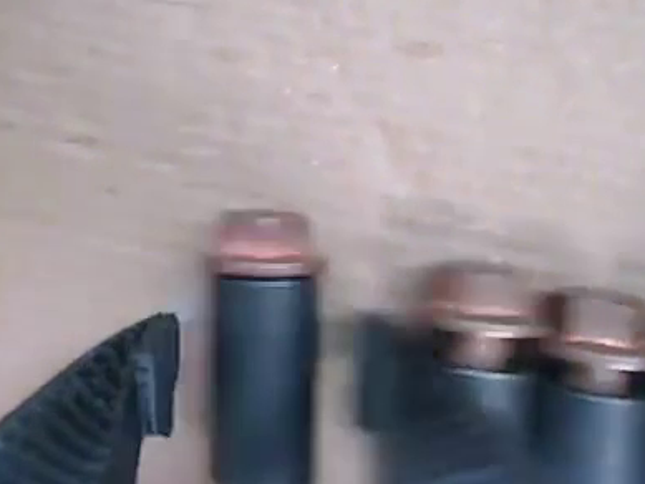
camera to point (373,77) distance pls
(in cm) Roughly is fine. 13cm
camera to point (375,451) distance pls
(in cm) Roughly is fine. 13cm
camera to point (549,251) distance pls
(in cm) Roughly is fine. 13cm
camera to point (85,15) distance pls
(in cm) Roughly is fine. 13cm
camera to point (561,348) distance pls
(in cm) Roughly is fine. 12cm
